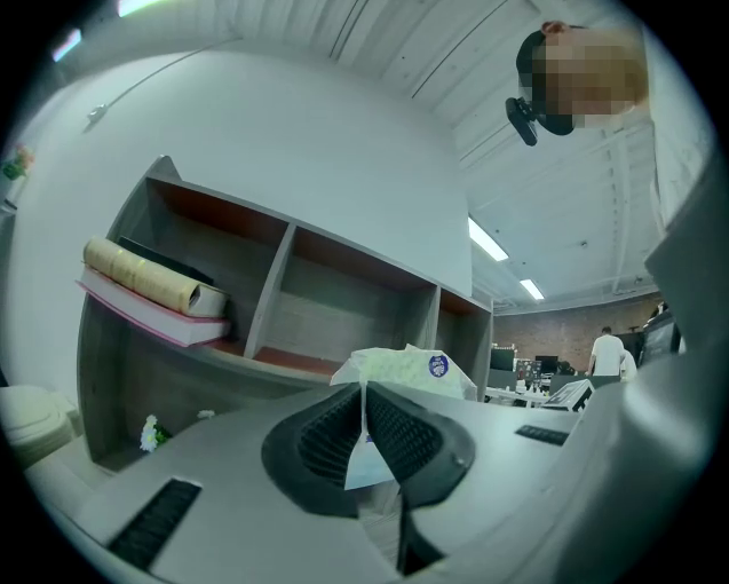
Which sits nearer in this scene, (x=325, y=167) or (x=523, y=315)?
(x=325, y=167)

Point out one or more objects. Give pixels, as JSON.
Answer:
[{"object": "pack", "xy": [405, 369]}]

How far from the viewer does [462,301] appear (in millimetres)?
418

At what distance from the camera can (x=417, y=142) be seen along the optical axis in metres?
0.72

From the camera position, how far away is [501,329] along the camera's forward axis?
4.41 meters

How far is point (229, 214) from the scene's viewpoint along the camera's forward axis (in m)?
0.24

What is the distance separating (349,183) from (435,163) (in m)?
0.61

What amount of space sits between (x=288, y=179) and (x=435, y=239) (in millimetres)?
527

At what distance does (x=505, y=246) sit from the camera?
2.21 meters

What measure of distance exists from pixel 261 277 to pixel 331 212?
0.24 m

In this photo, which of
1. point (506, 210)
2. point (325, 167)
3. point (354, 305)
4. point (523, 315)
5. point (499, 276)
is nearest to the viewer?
point (354, 305)

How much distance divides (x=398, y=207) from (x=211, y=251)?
1.805 feet

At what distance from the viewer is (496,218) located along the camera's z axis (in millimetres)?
1772

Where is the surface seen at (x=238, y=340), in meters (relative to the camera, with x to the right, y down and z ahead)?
(-0.246, 0.095, 0.287)

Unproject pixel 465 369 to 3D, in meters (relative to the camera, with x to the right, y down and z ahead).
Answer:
(0.319, 0.246, 0.475)

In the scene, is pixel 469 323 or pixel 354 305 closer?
pixel 354 305

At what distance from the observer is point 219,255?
0.30 meters

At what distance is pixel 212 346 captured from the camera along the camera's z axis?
0.18 meters
